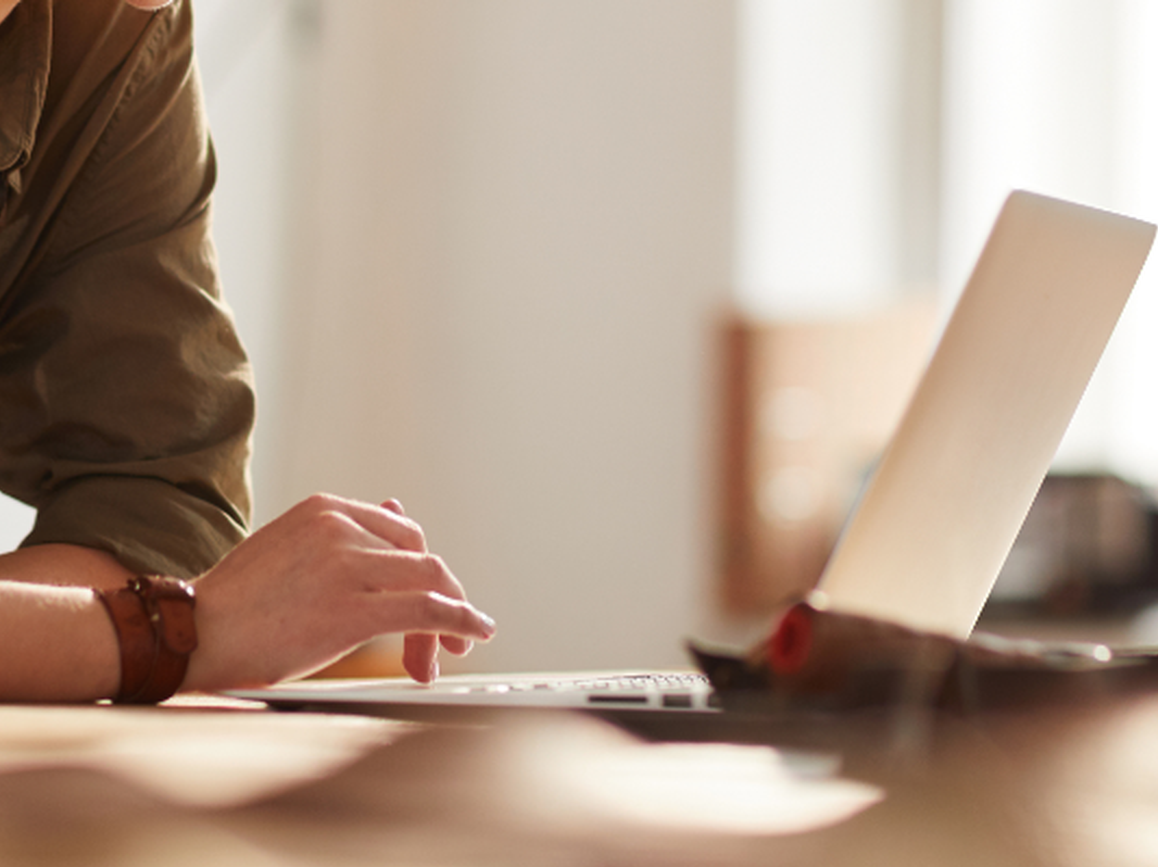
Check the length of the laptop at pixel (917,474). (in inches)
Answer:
15.7 in
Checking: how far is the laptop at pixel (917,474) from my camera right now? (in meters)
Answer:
0.888 m
